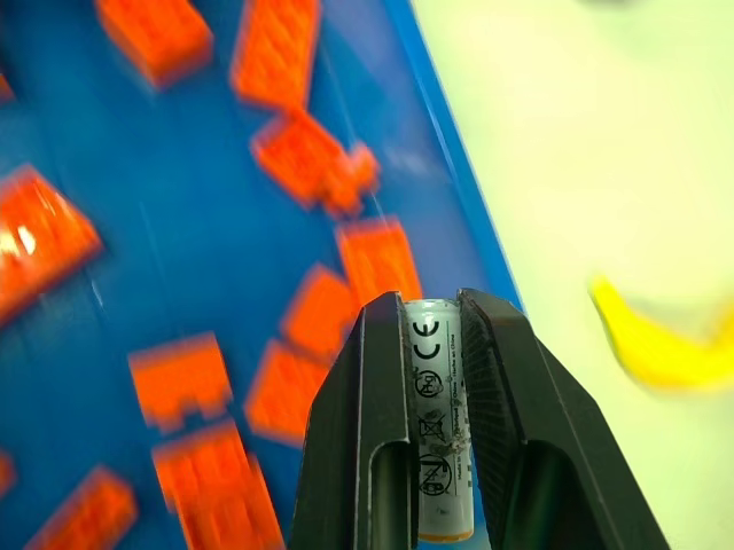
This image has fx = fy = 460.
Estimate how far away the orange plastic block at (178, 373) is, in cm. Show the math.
Physical span: about 2.6 cm
Opposite edges: (170, 344), (189, 412)
Span in pixels = sqrt((189 - 170)^2 + (412 - 344)^2) = 71 px
Depth = focal length * physical span / span in pixels = 460 * 2.6 / 71 = 16.8 cm
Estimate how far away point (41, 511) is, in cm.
14.4
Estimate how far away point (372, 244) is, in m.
0.199
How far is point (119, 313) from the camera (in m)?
0.165
